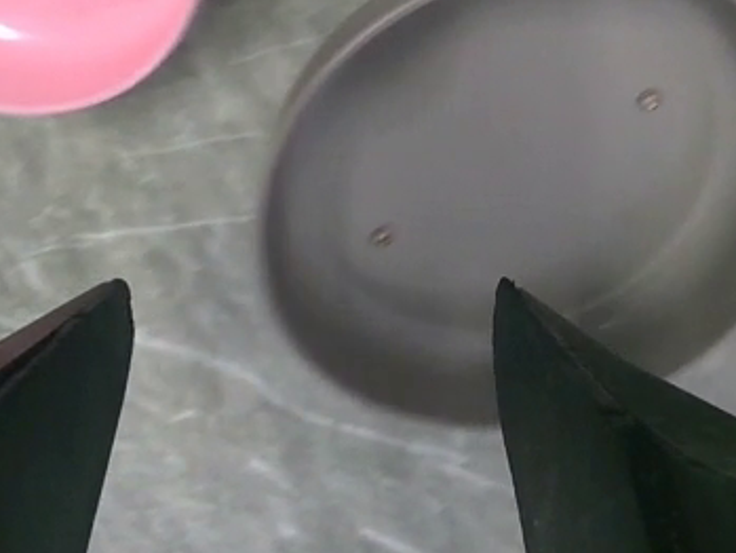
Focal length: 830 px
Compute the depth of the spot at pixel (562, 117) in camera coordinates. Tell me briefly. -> Estimated at 184 mm.
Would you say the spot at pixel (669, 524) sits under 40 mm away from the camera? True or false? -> false
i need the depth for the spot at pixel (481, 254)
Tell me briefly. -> The camera is 209 mm from the spot at pixel (481, 254).
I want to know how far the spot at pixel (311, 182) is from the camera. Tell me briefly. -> Somewhere near 196 mm.
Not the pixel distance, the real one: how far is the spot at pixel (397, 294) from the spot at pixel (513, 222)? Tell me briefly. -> About 34 mm.
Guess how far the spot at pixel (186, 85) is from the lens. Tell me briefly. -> It's about 194 mm away.
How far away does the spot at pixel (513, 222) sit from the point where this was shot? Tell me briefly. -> 202 mm or so.
